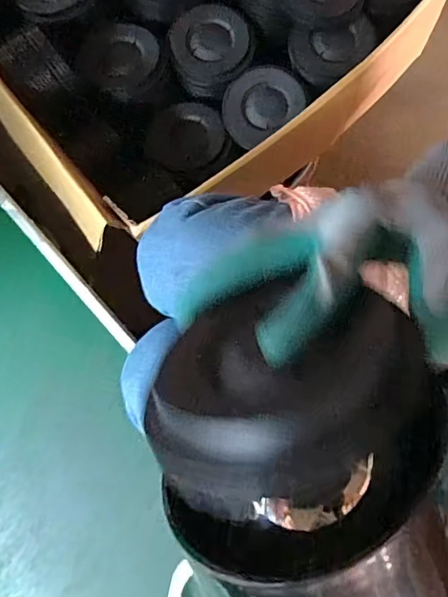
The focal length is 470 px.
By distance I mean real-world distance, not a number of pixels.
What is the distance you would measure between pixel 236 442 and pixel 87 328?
1.319ft

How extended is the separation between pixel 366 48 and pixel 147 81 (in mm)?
312

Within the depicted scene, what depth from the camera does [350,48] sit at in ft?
1.865

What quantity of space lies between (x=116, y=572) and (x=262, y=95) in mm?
522

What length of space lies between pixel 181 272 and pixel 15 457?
0.820ft

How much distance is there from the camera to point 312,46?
57.2 centimetres

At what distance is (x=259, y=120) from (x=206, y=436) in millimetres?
514

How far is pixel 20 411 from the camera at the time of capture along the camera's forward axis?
531 millimetres

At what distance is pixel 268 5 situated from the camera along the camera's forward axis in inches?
22.30

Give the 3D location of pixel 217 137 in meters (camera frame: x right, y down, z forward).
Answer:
(-0.008, -0.240, 0.655)

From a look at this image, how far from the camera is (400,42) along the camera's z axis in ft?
1.732

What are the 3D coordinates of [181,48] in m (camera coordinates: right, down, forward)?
(-0.063, -0.360, 0.614)

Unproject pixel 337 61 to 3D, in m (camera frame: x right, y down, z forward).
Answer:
(0.155, -0.324, 0.567)

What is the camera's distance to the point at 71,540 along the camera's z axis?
516 mm

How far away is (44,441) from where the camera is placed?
528mm

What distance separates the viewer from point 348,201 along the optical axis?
0.244 meters

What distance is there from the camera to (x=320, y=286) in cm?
21.8

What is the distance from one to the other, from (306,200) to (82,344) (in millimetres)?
288
